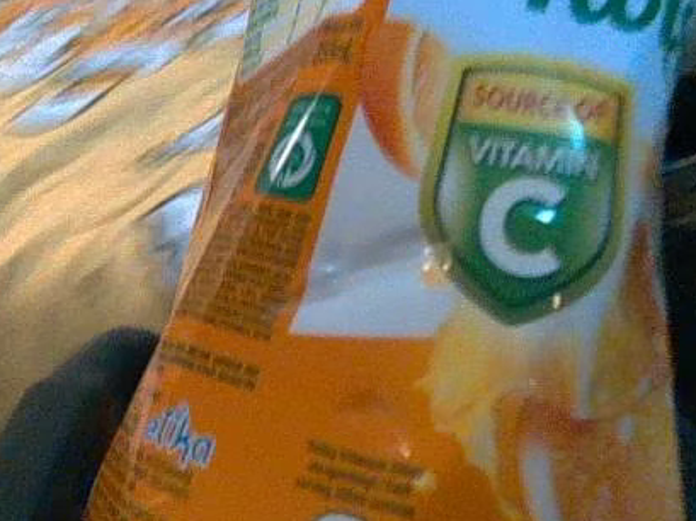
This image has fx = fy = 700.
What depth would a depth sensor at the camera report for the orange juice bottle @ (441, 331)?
2.6 in or so.
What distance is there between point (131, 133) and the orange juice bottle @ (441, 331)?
23.6 in or so.
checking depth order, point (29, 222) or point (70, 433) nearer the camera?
Point (70, 433) is closer.
